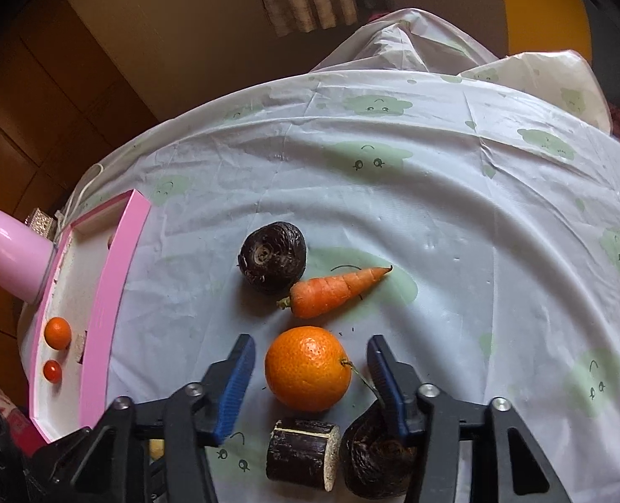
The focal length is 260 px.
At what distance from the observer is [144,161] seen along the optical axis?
0.308 meters

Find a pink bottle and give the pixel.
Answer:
(11,251)

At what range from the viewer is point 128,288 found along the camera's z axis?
20.0 centimetres

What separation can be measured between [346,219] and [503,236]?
0.106 metres

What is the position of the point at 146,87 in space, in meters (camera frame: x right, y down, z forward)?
(-1.005, -1.054, 1.120)

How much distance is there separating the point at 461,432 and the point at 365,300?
3.54 inches

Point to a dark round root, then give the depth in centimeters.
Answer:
(272,256), 14.7 centimeters

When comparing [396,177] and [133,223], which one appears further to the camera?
[133,223]

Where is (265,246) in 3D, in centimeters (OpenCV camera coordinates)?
(-2.6, -0.3, 15.1)

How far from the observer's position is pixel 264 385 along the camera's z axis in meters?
0.130

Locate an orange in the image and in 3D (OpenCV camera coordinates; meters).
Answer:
[308, 368], at (-0.001, 0.047, 0.097)

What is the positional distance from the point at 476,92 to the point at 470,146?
119 mm

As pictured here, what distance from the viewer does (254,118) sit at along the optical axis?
0.865ft

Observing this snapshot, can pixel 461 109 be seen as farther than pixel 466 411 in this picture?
Yes

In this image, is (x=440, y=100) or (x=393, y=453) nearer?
(x=393, y=453)

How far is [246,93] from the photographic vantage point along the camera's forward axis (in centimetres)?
28.9

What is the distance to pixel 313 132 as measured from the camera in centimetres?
21.8

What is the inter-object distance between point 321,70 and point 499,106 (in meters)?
0.312

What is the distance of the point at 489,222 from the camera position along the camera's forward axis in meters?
0.136

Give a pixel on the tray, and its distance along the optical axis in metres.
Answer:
(102, 298), 0.172 metres

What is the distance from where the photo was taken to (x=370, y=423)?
8.5cm

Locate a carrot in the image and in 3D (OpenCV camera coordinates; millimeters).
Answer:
(337, 288), at (15, 19, 133)
